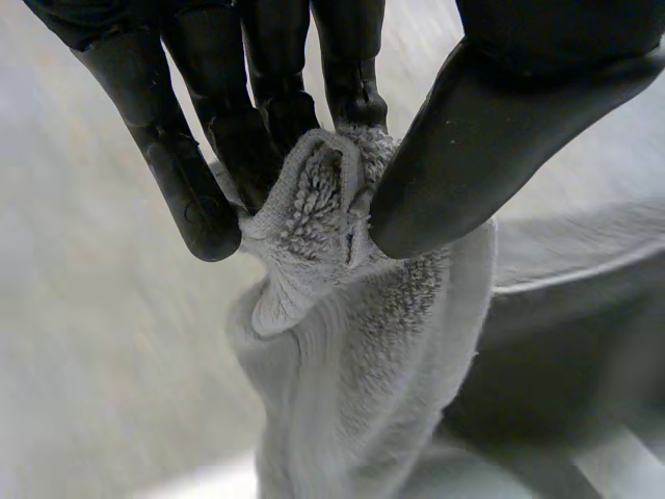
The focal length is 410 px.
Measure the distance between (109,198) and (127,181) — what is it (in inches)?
1.12

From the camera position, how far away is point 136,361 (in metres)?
0.482

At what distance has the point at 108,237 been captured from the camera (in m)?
0.479

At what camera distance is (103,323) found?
1.543ft

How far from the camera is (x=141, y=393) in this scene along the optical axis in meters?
0.482

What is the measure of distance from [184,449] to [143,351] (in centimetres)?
13.0

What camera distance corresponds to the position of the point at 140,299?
1.603 ft

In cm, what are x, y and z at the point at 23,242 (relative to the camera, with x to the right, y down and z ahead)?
(-34.1, -1.1, 44.4)

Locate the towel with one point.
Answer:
[321,208]

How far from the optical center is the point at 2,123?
0.442 meters

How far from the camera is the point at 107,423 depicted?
465mm

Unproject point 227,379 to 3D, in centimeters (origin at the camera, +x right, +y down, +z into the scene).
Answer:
(-13.7, 16.3, 52.3)

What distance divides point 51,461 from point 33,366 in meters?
0.105

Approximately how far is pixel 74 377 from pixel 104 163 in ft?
0.818

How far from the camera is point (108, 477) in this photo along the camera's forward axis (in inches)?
18.15
